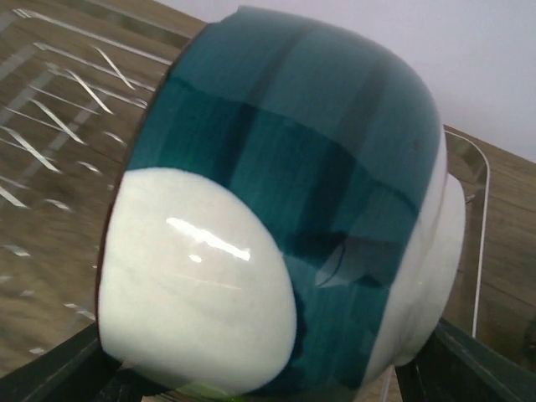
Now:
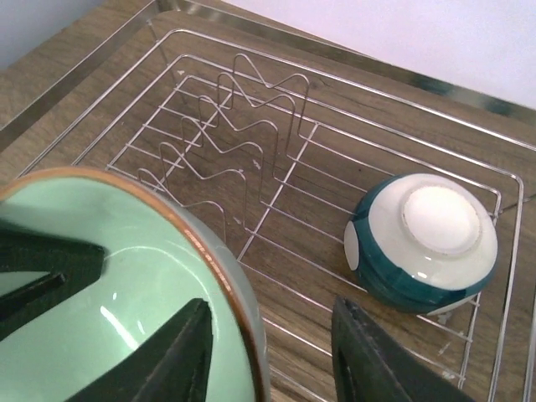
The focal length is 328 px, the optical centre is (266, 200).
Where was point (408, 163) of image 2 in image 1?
hidden
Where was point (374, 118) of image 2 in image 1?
hidden
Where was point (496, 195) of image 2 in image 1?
hidden
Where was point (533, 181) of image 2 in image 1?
hidden
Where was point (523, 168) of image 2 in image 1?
hidden
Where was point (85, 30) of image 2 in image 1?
out of view
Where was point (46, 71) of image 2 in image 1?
out of view
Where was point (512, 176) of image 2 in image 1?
hidden
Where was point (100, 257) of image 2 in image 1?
moved
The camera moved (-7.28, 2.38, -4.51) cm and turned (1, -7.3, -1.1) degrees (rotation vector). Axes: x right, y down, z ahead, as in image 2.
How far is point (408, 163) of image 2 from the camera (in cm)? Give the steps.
Match in image 1: hidden, so can't triangulate
Depth by eye ≈ 36.3 cm
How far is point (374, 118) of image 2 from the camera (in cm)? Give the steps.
Match in image 1: hidden, so can't triangulate
Depth by eye ≈ 39.7 cm
